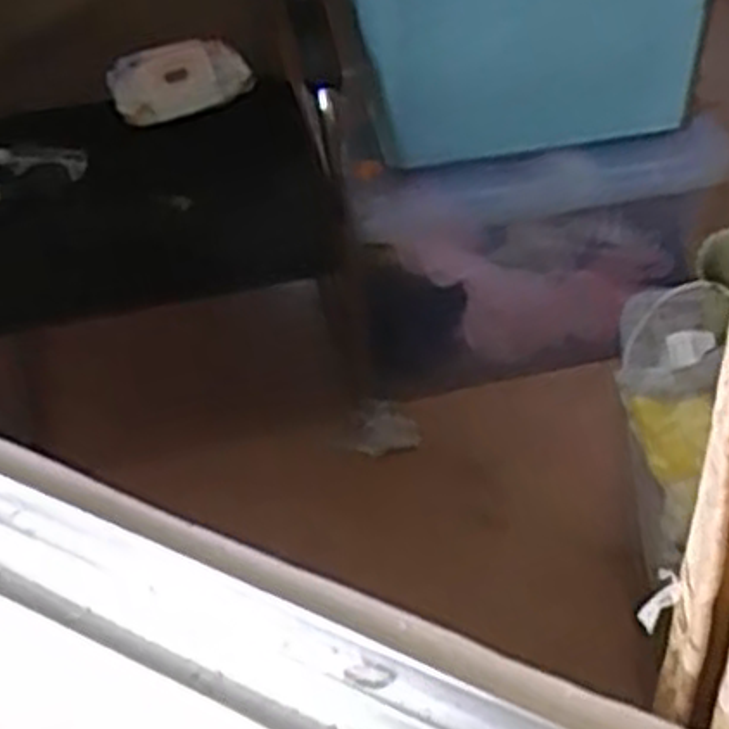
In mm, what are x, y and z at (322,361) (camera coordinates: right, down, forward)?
(-63, -5, 1806)

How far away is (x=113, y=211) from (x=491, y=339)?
60.1 centimetres

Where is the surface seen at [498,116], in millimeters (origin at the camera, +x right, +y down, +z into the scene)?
(192, -357, 1673)

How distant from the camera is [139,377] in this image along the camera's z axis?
1622 mm

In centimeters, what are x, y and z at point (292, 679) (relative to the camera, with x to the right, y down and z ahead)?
(-2.9, 12.8, 49.1)

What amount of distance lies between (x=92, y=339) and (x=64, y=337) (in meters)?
0.036

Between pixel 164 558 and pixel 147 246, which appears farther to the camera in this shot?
pixel 147 246

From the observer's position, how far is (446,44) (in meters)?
1.599

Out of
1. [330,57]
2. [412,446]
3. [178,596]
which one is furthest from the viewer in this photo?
[412,446]

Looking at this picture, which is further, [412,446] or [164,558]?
[412,446]

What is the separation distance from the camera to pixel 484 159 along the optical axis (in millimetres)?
1699

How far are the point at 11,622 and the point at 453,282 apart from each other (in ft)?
4.193

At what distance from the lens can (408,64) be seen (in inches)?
63.48

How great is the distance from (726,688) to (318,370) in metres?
1.394

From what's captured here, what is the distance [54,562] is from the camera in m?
0.550

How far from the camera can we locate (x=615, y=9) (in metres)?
1.585

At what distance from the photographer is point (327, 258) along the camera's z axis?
163.8 centimetres

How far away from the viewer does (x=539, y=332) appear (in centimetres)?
183.0

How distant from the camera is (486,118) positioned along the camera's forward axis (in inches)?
65.82

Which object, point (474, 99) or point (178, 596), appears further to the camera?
point (474, 99)

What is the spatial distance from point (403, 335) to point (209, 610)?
1.301 meters

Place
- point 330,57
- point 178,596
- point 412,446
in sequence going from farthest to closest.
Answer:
point 412,446
point 330,57
point 178,596

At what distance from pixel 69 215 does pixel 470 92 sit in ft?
1.912
